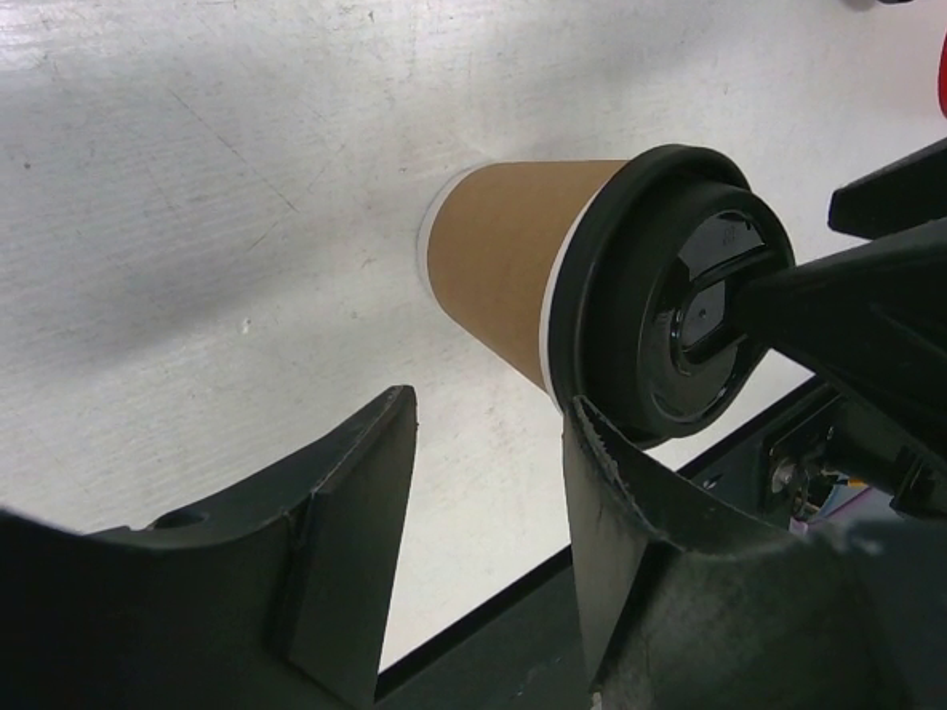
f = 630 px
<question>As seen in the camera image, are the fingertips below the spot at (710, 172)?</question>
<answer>Yes.</answer>
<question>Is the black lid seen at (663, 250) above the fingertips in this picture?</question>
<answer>Yes.</answer>
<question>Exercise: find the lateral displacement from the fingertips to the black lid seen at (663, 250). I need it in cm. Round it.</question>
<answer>Centering the tool tip on the black lid seen at (663, 250) calls for a sideways translation of 4 cm right.</answer>
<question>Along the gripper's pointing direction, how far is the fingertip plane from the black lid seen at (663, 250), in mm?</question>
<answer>Moving straight along its axis, the tool tip reaches the level of the black lid seen at (663, 250) after 29 mm.</answer>
